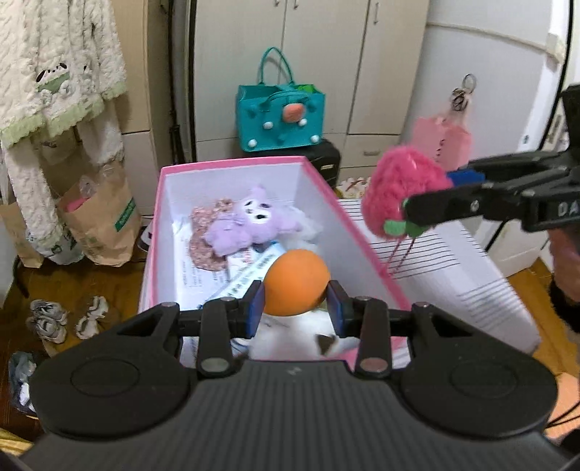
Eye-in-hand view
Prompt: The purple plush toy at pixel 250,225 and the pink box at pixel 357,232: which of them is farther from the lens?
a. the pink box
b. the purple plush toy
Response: b. the purple plush toy

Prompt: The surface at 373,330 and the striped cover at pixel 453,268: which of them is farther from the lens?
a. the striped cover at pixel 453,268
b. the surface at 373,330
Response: a. the striped cover at pixel 453,268

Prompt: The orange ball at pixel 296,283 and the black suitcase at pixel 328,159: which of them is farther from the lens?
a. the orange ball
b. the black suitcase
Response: b. the black suitcase

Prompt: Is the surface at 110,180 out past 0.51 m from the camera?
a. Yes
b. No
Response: a. Yes

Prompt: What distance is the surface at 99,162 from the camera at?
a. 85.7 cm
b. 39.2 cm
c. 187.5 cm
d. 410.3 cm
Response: a. 85.7 cm

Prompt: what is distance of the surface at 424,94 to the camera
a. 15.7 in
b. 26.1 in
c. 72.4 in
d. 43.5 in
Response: d. 43.5 in

